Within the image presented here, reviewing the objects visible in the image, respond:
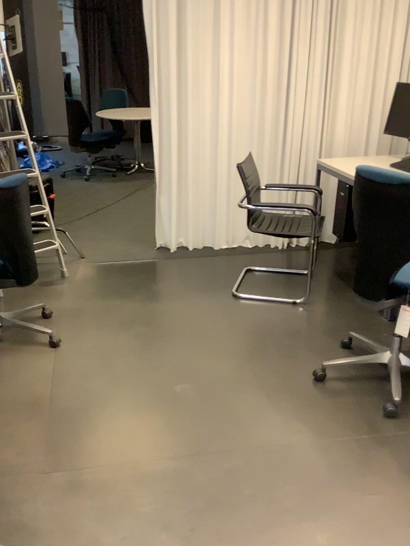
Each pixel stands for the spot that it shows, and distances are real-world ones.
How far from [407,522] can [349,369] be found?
0.99m

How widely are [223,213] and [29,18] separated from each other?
1.93 metres

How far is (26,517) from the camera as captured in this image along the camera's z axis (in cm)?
195

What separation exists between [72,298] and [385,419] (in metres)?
2.07

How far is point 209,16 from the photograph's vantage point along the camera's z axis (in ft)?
13.3

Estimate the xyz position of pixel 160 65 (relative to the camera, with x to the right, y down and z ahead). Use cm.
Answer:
(-31, -146, 413)

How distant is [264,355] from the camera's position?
3.05 meters

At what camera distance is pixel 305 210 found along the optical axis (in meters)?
4.01

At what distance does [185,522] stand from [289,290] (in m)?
2.17

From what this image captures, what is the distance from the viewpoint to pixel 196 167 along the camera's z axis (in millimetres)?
4444

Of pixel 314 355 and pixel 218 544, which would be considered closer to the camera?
pixel 218 544

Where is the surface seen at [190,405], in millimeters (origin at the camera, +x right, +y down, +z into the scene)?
(-64, 599, 2618)

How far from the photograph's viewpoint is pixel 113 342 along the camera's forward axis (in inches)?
125

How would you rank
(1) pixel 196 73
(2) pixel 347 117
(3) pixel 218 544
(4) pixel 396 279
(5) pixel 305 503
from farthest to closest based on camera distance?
(2) pixel 347 117 > (1) pixel 196 73 > (4) pixel 396 279 > (5) pixel 305 503 > (3) pixel 218 544

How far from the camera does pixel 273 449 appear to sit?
2.33 metres

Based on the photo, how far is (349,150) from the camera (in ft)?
14.9

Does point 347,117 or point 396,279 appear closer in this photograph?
point 396,279

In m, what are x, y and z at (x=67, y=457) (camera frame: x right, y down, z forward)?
(-0.54, 0.73, 2.26)

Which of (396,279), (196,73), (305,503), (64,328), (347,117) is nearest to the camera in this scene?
(305,503)

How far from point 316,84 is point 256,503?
3239 mm

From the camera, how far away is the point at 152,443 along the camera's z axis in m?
2.35

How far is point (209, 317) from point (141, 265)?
101cm

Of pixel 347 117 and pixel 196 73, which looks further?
pixel 347 117
